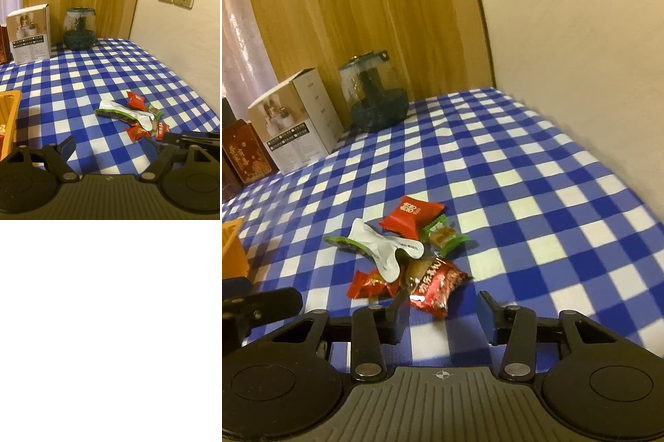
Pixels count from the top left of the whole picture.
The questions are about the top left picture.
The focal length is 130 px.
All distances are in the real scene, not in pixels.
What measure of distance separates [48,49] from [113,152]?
37.8cm

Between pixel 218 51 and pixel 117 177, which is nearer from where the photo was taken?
pixel 117 177

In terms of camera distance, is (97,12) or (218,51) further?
(97,12)

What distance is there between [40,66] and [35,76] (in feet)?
0.179

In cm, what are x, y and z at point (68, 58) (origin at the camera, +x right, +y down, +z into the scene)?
(-13.8, -17.1, 41.0)

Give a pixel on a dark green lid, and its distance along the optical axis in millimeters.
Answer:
(80, 9), 350 millimeters

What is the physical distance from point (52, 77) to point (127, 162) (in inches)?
11.20

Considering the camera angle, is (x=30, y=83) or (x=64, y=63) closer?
(x=30, y=83)

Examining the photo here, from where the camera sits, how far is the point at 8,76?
1.039 feet

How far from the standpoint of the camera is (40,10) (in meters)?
0.270

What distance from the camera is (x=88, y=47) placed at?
0.463 meters

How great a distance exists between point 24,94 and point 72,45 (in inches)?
10.42

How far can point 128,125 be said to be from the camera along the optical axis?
25.9 centimetres

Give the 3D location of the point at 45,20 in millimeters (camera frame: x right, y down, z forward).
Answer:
(-193, -267, 299)

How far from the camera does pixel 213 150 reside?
0.341 ft

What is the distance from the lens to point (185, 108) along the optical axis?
0.318 metres

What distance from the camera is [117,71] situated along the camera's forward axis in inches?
15.38

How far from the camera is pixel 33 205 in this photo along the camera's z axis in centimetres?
3.7
